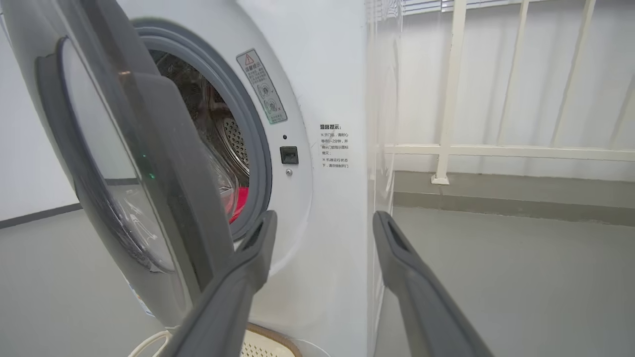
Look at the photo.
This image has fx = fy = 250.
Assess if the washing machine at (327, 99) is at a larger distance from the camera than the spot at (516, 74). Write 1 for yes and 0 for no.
0
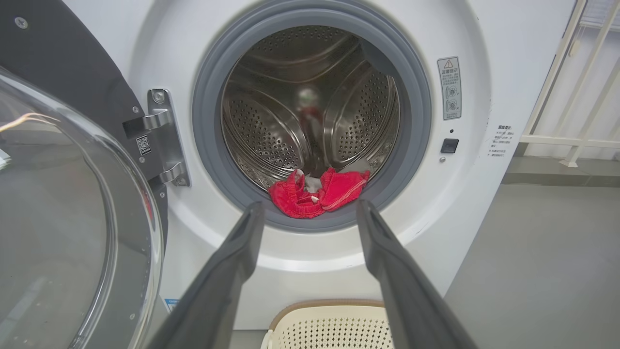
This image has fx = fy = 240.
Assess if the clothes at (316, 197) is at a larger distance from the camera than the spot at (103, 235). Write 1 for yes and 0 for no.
1
